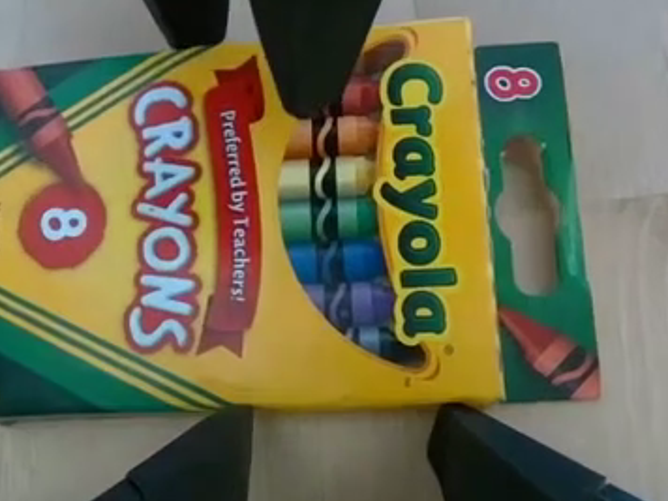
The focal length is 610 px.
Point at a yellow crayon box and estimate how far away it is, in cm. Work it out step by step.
Location: (237, 246)
Opposite edges: (226, 44), (240, 402)
Apparent span = √((240 − 226)² + (402 − 44)²) = 358 px
True span ≈ 6.5 cm
Depth = focal length × true span ÷ apparent span = 610 × 6.5 ÷ 358 = 11.1 cm
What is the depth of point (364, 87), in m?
0.106
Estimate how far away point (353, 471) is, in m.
0.109
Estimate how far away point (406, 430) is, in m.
0.109
